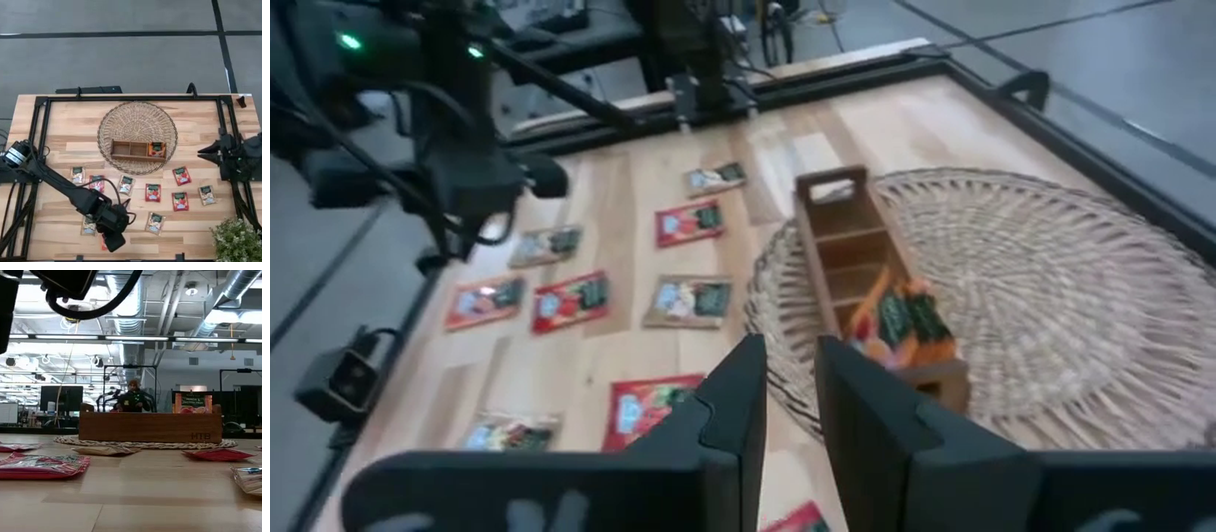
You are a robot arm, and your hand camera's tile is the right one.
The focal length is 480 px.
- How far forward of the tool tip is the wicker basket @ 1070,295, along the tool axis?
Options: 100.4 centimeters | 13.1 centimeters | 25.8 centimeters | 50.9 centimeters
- 25.8 centimeters
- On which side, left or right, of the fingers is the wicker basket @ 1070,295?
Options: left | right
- right
